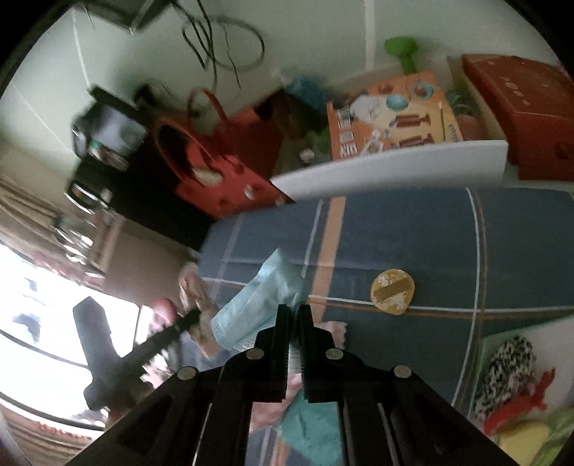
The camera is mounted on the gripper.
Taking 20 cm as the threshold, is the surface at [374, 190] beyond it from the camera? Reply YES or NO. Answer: YES
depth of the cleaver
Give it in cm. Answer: Not in this picture
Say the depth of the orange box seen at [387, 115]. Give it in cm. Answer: 28.8 cm
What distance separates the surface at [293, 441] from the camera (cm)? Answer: 15.2 cm
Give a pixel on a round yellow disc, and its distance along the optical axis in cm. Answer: [393, 292], 21.5 cm
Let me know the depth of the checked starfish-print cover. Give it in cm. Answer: Checked starfish-print cover not found
